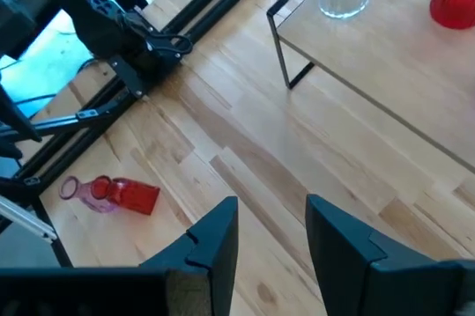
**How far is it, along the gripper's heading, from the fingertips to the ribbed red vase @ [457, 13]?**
Around 23 centimetres to go.

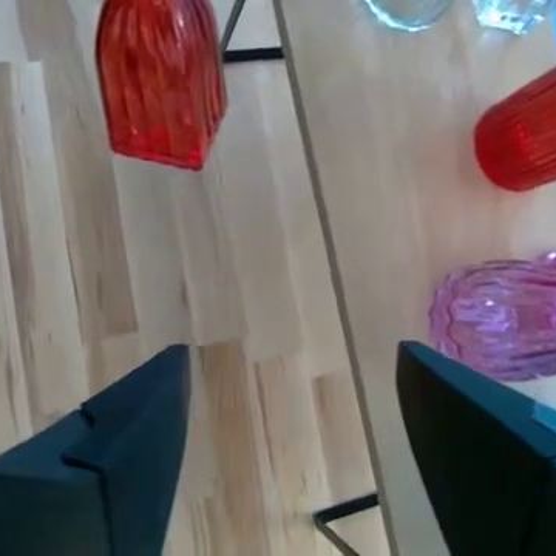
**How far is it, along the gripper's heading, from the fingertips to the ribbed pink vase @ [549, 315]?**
Around 12 centimetres to go.

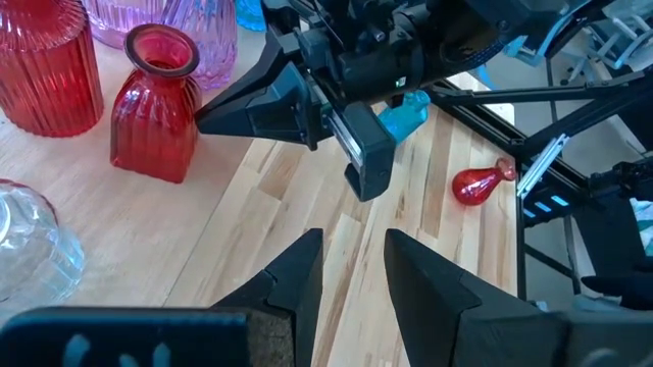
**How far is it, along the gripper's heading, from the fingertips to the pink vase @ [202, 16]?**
Around 19 centimetres to go.

